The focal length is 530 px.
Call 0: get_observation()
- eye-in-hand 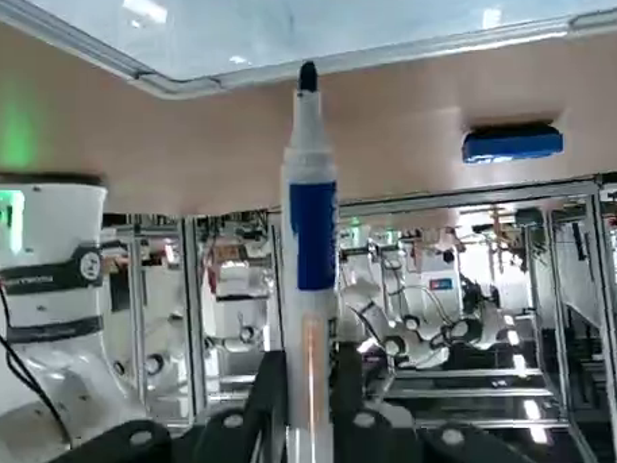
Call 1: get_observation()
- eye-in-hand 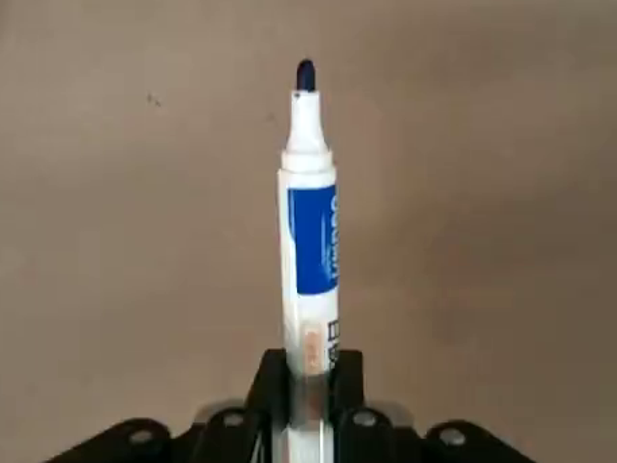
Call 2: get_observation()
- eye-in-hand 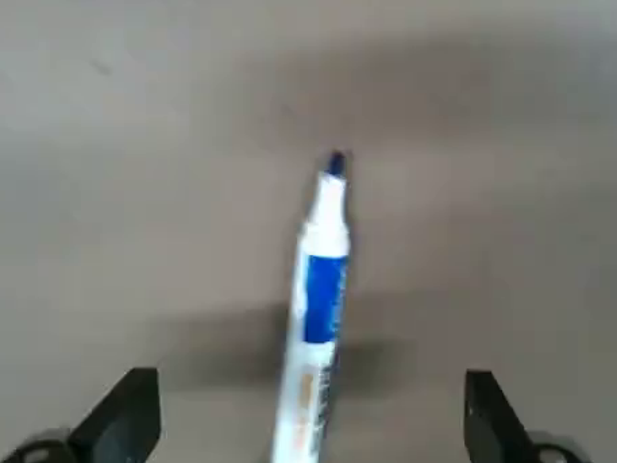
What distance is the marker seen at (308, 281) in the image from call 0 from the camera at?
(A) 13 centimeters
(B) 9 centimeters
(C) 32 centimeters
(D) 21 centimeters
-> (A)
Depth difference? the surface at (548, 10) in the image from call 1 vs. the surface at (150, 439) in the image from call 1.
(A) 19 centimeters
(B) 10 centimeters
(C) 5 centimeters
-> (B)
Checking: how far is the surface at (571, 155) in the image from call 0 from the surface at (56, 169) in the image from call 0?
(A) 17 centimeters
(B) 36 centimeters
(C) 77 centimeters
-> (C)
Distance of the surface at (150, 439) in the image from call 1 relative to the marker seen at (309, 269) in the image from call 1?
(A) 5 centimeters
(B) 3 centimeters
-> (A)
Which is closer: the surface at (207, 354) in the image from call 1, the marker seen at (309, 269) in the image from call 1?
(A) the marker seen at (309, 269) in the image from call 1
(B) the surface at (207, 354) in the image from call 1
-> (A)
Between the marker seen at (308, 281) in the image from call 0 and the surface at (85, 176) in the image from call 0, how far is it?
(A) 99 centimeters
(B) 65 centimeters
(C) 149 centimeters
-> (B)
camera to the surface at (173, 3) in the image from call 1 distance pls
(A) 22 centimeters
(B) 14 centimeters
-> (A)
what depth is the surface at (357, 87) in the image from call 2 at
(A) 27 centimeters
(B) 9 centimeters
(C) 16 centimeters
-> (C)
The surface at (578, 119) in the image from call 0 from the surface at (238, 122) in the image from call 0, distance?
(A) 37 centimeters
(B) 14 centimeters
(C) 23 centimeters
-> (A)
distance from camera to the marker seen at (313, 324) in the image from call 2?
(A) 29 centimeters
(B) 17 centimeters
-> (B)
